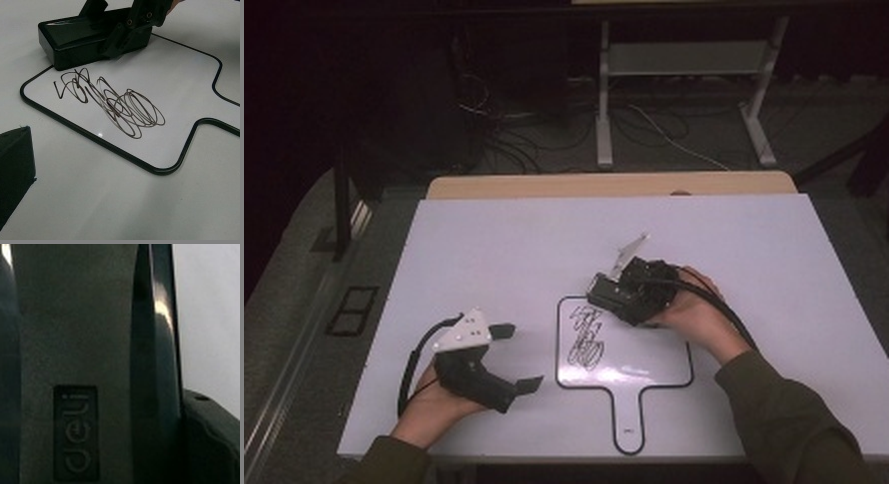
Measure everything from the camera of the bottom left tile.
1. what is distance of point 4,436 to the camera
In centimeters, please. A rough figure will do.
That's 7 cm.
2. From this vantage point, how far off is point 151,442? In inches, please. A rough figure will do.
Point 151,442 sits about 3 in away.
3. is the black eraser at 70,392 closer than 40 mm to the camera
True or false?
False.
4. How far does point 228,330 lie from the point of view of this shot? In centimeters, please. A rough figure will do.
15 cm, roughly.
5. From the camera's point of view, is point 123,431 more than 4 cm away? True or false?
True.
